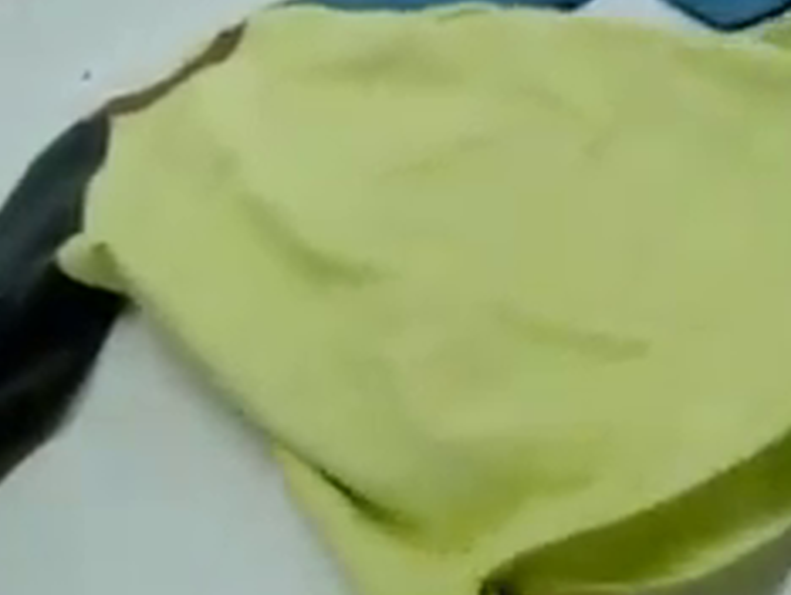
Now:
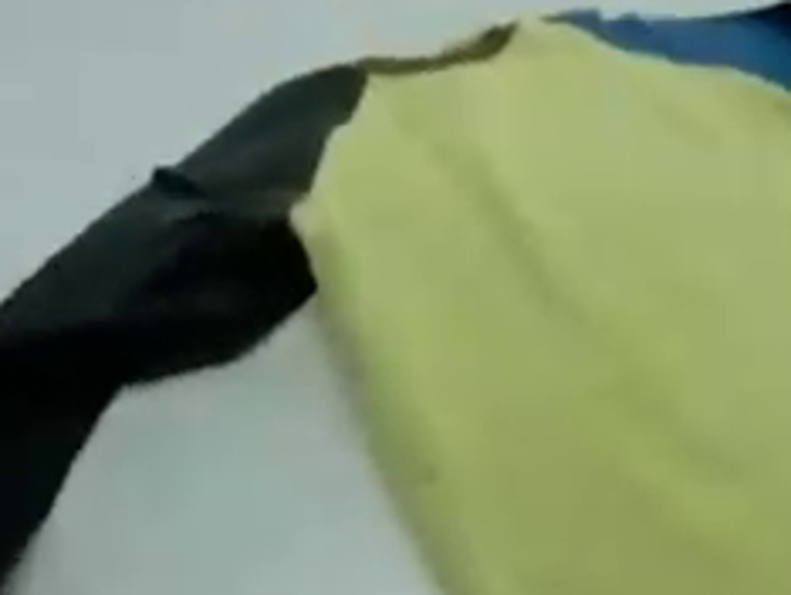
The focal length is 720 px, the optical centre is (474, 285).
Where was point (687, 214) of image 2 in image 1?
[477, 167]
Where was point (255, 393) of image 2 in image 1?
[76, 492]
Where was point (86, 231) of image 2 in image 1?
out of view
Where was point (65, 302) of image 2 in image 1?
out of view
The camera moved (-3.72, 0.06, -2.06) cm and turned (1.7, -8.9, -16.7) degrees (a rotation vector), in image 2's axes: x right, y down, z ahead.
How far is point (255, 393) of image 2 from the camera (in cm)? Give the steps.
Match in image 1: (76, 492)
Lens distortion: too large to triangulate
Estimated depth ≈ 24.6 cm
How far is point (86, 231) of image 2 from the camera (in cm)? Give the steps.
Match in image 1: out of view, so can't triangulate
Estimated depth ≈ 31.1 cm
